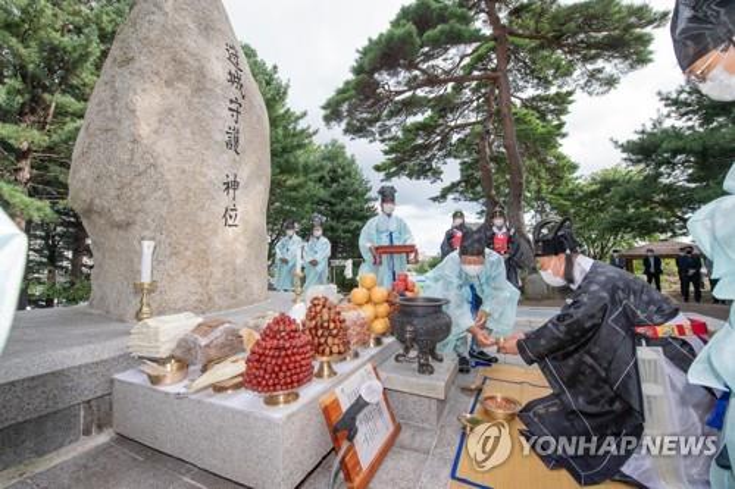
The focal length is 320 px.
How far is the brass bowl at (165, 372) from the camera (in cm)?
257.6
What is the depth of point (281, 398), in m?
2.184
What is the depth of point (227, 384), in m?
2.383
